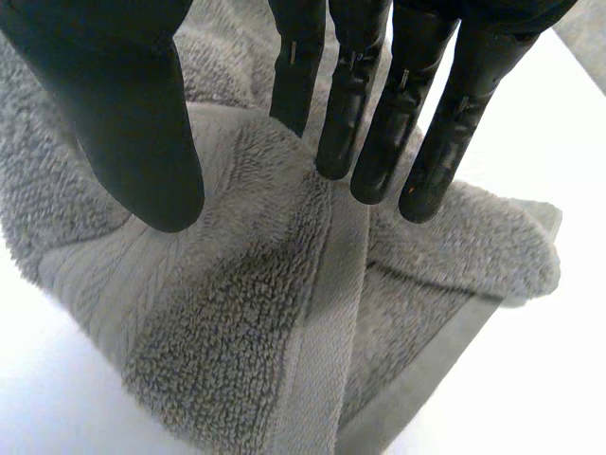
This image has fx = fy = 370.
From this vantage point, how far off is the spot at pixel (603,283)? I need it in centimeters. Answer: 34.1 centimeters.
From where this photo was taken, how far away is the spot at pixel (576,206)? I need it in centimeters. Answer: 39.4 centimeters.
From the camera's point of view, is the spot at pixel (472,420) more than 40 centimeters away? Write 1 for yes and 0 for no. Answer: 0
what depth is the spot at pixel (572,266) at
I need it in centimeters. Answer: 34.4 centimeters.
